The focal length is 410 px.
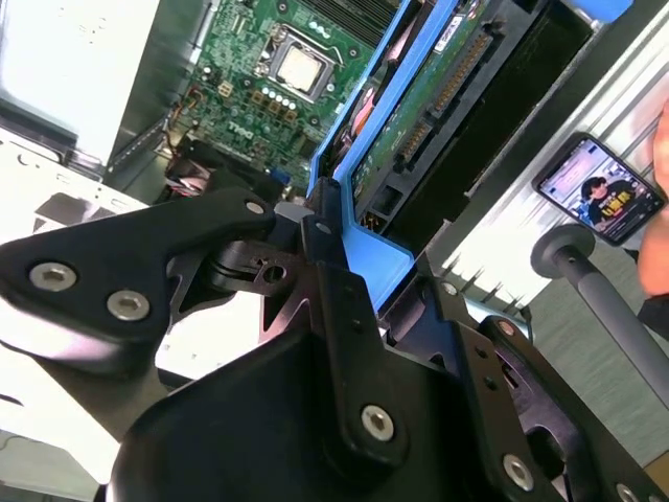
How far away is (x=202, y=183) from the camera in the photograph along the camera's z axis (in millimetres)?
339

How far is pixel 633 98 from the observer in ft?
1.441

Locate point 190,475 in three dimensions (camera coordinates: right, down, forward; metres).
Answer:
(-0.019, 0.030, 0.053)

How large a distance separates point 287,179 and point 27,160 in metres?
0.238

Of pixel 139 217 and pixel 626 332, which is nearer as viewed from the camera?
pixel 139 217

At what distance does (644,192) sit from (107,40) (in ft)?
1.852

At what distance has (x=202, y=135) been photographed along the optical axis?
0.426m

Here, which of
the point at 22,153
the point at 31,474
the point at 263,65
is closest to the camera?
the point at 22,153

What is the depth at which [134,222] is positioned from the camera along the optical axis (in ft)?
0.277

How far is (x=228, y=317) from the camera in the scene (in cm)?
57.8

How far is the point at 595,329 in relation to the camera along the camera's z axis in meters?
1.758

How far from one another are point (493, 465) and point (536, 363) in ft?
0.163

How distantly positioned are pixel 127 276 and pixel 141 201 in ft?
0.890

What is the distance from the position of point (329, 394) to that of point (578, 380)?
89.14 inches

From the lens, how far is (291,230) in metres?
0.117

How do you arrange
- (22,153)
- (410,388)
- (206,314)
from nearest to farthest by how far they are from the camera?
(410,388), (22,153), (206,314)

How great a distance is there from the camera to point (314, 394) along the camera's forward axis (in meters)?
0.073

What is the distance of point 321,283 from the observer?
0.090 metres

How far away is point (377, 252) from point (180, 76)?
1.150 ft

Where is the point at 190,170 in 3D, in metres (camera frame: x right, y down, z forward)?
(-0.120, -0.065, 0.346)

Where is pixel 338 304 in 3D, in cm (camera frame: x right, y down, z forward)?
(0.1, 1.2, 8.6)

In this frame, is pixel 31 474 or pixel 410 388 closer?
pixel 410 388
